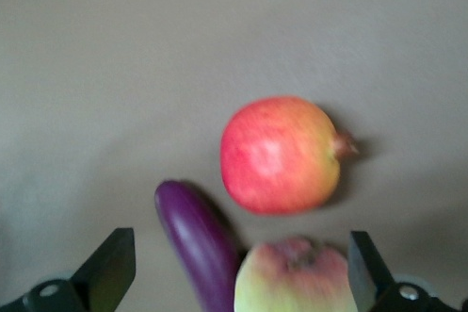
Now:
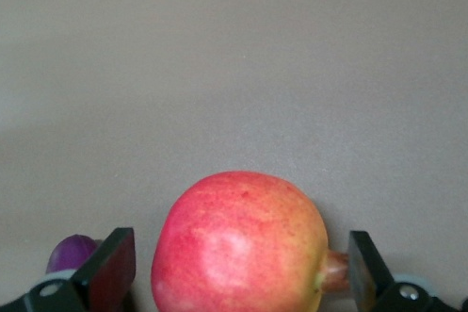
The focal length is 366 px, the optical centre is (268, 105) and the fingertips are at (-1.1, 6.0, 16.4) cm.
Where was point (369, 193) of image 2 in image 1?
[358, 85]
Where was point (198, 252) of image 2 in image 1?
[247, 159]
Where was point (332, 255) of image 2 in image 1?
[336, 135]
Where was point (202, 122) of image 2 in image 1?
[220, 72]
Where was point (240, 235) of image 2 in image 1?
[269, 141]
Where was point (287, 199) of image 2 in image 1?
[294, 109]
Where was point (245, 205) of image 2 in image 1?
[267, 122]
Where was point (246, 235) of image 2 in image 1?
[273, 140]
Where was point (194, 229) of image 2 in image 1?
[240, 146]
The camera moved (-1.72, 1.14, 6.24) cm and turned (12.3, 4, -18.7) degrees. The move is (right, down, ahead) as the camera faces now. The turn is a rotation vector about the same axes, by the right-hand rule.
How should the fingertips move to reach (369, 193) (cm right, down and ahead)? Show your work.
In image 1: (358, 85)
Lens distortion: small
With the camera's turn undone = (358, 85) rotated by (-12.3, -4, 18.7) degrees = (322, 189)
Shift in x = 322 − 369 = -47 px
Pixels from centre = 322 − 268 = 54 px
Depth = (focal length × move right − pixels from centre × move ahead) / shift = (366 × (-1.72) − 54 × 6.24) / (-47) = (-629.52 − 336.96) / (-47) = -966.48 / (-47) = 20.6 cm
Right of the camera = (x − centre x) × depth / focal length = (369 − 268) × 20.6 / 366 = 5.7 cm
Down from the camera = (y − centre y) × depth / focal length = (193 − 105) × 20.6 / 366 = 5.0 cm
From the fingertips = (right, down, depth) − fingertips = (5.7, 5.0, 20.6) − (-1.1, 6.0, 16.4) = (6.8, -1.0, 4.2) cm
Would the fingertips close on that exact spot? no
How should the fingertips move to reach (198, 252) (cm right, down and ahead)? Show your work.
In image 1: (247, 159)
Lens distortion: small
With the camera's turn undone = (247, 159) rotated by (-12.3, -4, 18.7) degrees = (189, 228)
Shift in y = 228 − 252 = -24 px
Pixels from centre = 228 − 105 = 123 px
Depth = (focal length × move down − pixels from centre × move ahead) / shift = (366 × 1.14 − 123 × 6.24) / (-24) = (417.24 − 767.52) / (-24) = -350.28 / (-24) = 14.6 cm
Right of the camera = (x − centre x) × depth / focal length = (198 − 268) × 14.6 / 366 = -2.8 cm
Down from the camera = (y − centre y) × depth / focal length = (252 − 105) × 14.6 / 366 = 5.9 cm
From the fingertips = (right, down, depth) − fingertips = (-2.8, 5.9, 14.6) − (-1.1, 6.0, 16.4) = (-1.7, -0.1, -1.8) cm
Would the fingertips close on that exact spot? yes
